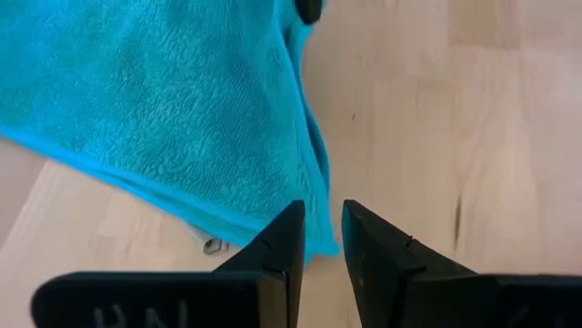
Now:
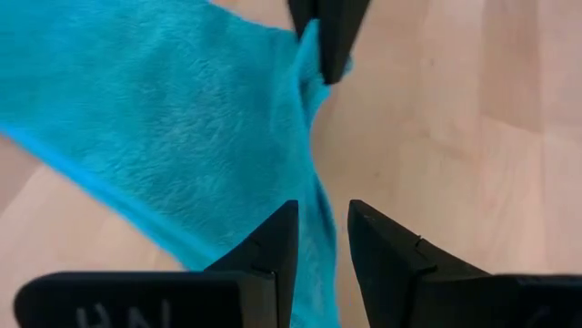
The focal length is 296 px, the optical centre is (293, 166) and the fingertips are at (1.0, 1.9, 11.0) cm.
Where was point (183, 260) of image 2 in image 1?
[187, 218]
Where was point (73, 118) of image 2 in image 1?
[66, 115]
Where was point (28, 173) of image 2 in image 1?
[37, 169]
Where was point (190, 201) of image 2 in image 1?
[183, 166]
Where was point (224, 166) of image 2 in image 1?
[207, 130]
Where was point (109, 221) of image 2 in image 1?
[115, 196]
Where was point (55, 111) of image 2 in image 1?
[48, 111]
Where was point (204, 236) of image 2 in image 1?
[200, 193]
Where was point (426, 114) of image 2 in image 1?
[396, 52]
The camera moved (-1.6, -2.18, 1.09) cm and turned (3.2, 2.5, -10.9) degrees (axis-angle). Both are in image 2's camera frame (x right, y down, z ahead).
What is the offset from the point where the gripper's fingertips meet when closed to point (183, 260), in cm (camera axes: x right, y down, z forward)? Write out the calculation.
Same point in image 1: (187, 218)
Lens distortion: small
Without the rotation = (187, 218) rotated by (-3.2, -2.5, 10.9) degrees = (161, 213)
Shift in y = 213 - 260 = -47 px
Pixels from centre = 213 - 166 = 47 px
Depth = (focal length * move down - pixels from centre * move ahead) / shift = (296 * (-2.18) - 47 * 1.09) / (-47) = (-645.28 - 51.23) / (-47) = -696.51 / (-47) = 14.8 cm
Right of the camera = (x - centre x) * depth / focal length = (183 - 293) * 14.8 / 296 = -5.5 cm
Down from the camera = (y - centre y) * depth / focal length = (260 - 166) * 14.8 / 296 = 4.7 cm
Offset = (right, down, depth) - fingertips = (-5.5, 4.7, 14.8) - (1.0, 1.9, 11.0) = (-6.5, 2.8, 3.8) cm
Between the fingers? no
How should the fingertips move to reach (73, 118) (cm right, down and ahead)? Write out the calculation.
Same point in image 1: (66, 115)
Lens distortion: small
Without the rotation = (66, 115) rotated by (-3.2, -2.5, 10.9) degrees = (61, 86)
Shift in y = 86 - 118 = -32 px
Pixels from centre = 86 - 166 = -80 px
Depth = (focal length * move down - pixels from centre * move ahead) / shift = (296 * (-2.18) - (-80) * 1.09) / (-32) = (-645.28 - (-87.2)) / (-32) = -558.08 / (-32) = 17.4 cm
Right of the camera ≈ -13.2 cm
Down from the camera ≈ -2.9 cm
Offset = (right, down, depth) - fingertips = (-13.2, -2.9, 17.4) - (1.0, 1.9, 11.0) = (-14.2, -4.8, 6.4) cm
Between the fingers? no
